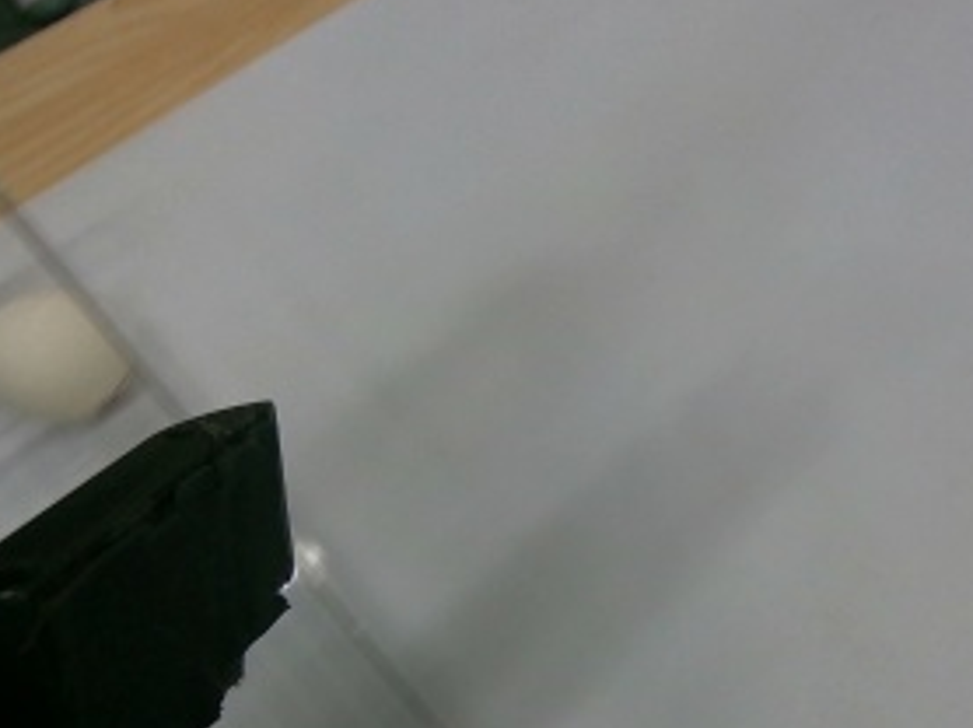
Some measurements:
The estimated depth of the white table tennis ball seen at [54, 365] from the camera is 216 millimeters.
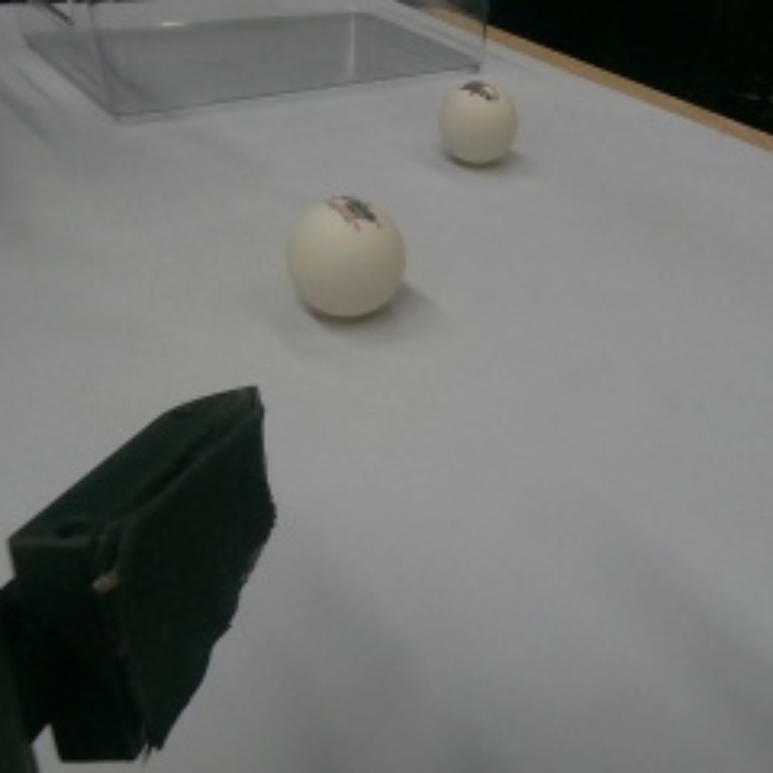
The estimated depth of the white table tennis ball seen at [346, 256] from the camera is 222 millimeters.
